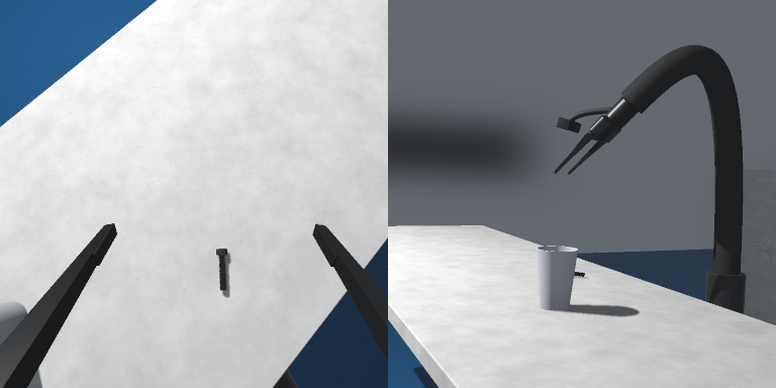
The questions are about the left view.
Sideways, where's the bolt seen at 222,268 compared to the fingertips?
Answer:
right 1.3 centimetres
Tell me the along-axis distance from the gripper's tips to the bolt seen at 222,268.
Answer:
13.7 centimetres
